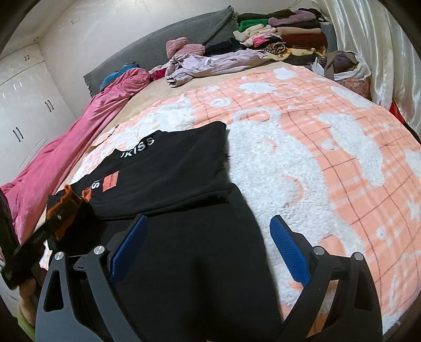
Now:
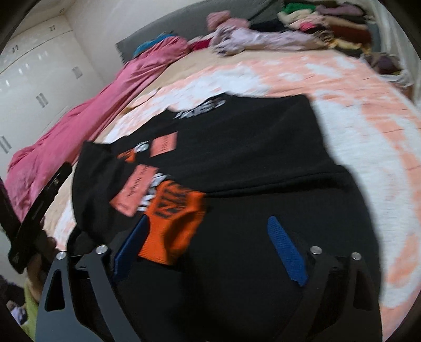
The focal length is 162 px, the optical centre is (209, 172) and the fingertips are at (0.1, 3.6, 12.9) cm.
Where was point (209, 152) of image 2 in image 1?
[138, 184]
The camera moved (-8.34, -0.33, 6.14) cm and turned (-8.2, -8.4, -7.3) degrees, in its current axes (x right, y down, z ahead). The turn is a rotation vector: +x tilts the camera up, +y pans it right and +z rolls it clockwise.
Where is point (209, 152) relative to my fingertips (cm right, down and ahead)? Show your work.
Match in image 1: (138, 184)
Lens distortion: too large to triangulate
Estimated depth ~ 21.2 cm
Right of the camera = (x - centre x) * depth / focal length = (209 - 209) * 21.2 / 162 = 0.0 cm
Down from the camera = (y - centre y) * depth / focal length = (152 - 172) * 21.2 / 162 = -2.6 cm
Offset = (right, down, depth) - fingertips = (0.0, -2.6, 21.2) - (0.1, 3.6, 12.9) = (-0.1, -6.2, 8.3) cm
If I closed now, would that point be between the fingertips? no
